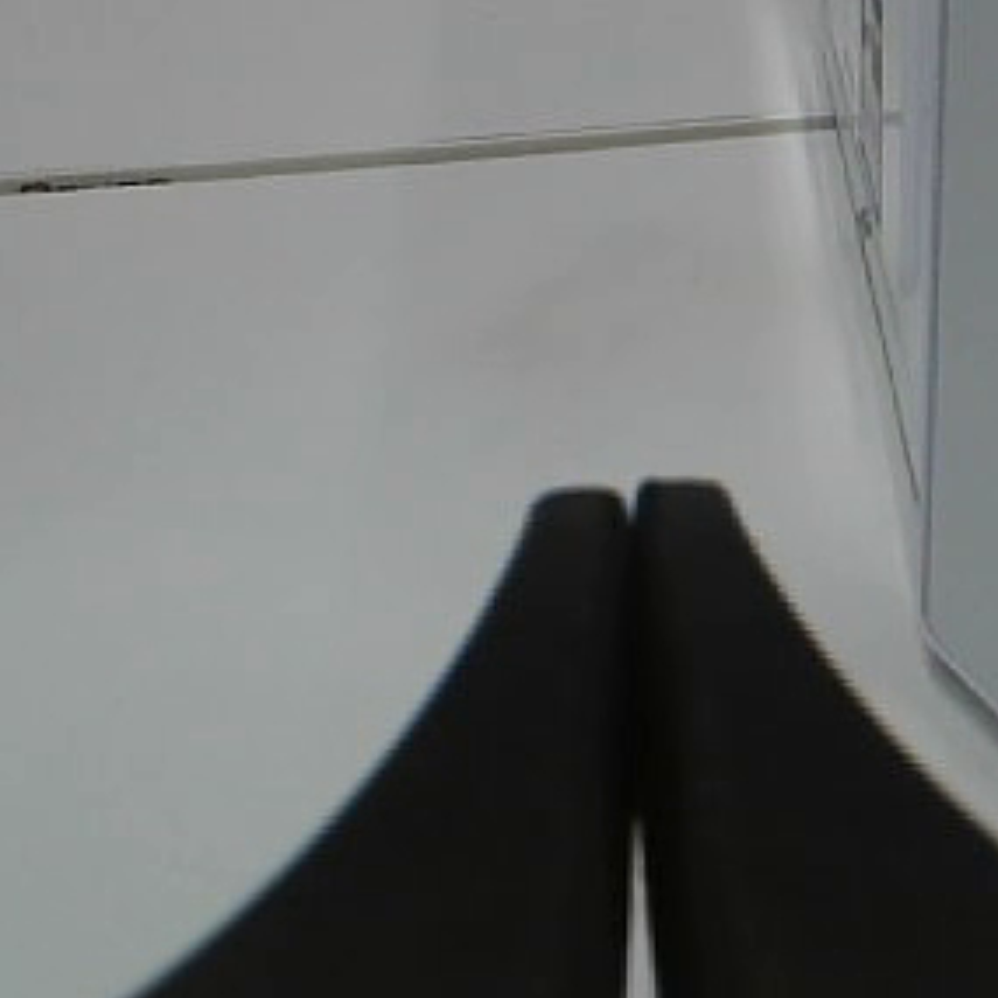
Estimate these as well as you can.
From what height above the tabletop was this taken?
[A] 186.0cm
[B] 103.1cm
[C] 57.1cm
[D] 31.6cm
D

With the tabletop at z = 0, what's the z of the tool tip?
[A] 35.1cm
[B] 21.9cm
B

